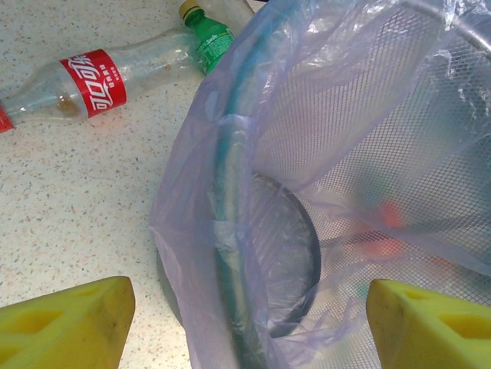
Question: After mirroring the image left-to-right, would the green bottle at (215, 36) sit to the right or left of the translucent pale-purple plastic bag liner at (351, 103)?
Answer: Right.

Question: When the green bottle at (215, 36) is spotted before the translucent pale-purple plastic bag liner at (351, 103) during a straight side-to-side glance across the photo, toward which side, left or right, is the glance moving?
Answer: Right.

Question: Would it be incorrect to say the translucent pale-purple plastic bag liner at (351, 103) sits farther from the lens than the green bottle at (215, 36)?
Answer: Yes.

